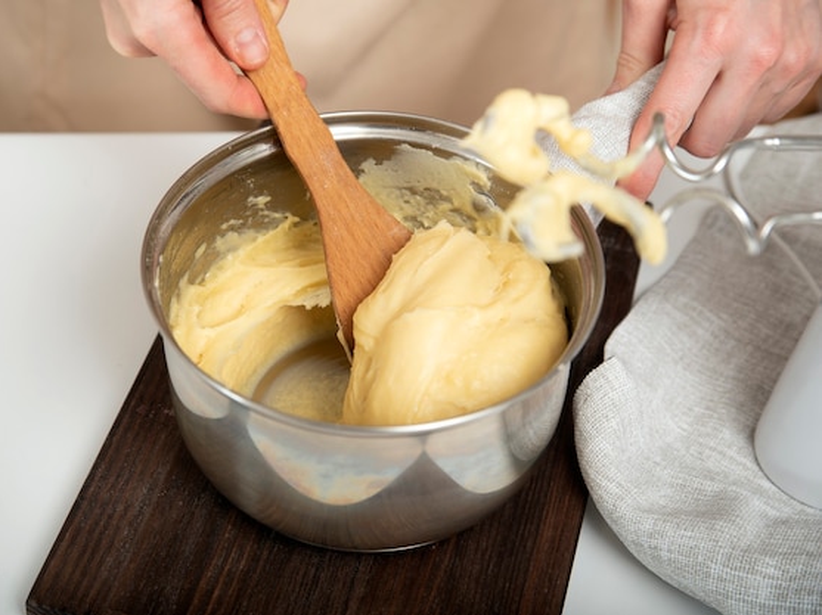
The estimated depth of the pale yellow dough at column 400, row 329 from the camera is 60.4 centimetres.
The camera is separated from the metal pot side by 54.0 centimetres.
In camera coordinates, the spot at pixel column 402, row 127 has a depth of 66.2 centimetres.
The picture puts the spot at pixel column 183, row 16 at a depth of 62.1 centimetres.
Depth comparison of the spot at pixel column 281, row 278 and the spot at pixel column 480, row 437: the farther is the spot at pixel column 281, row 278.
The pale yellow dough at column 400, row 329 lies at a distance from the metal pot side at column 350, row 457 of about 8.1 centimetres.
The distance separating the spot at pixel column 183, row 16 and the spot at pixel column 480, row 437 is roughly 21.9 centimetres.
